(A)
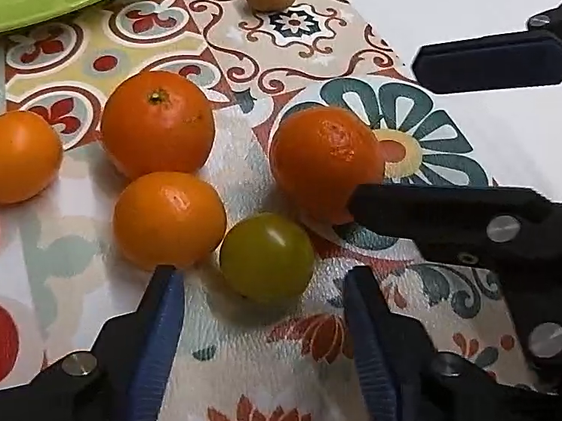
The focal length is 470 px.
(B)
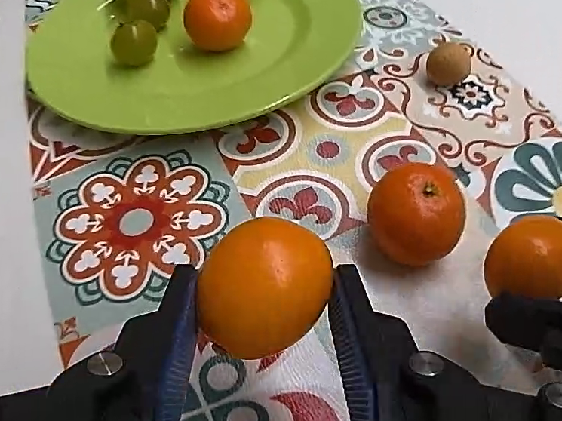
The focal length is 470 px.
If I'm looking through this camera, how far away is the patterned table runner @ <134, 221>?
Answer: 20.8 cm
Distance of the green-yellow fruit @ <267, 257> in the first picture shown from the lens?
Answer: 13.4 cm
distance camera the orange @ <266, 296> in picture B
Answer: 10.3 cm
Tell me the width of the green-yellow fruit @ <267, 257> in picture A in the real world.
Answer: 2.9 cm
